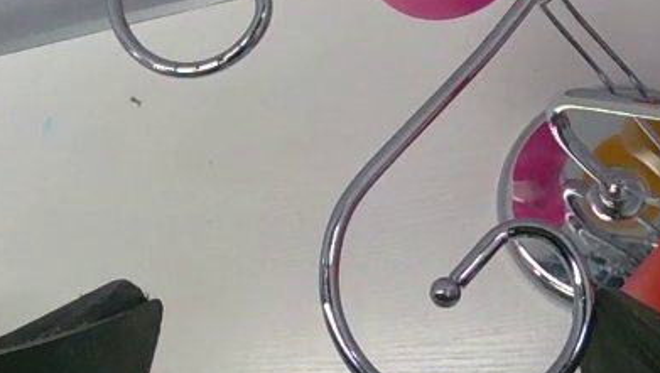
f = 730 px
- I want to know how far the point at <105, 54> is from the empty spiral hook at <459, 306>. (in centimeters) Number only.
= 36.5
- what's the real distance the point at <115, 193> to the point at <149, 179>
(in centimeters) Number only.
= 3.1
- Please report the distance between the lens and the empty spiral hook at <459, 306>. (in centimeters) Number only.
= 46.7
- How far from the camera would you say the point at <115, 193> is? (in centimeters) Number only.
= 58.4
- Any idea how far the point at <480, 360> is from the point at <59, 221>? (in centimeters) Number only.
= 35.0
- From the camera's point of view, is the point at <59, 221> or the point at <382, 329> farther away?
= point at <59, 221>
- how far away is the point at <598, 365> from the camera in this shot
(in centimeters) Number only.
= 13.0
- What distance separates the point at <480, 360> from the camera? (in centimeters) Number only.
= 45.4
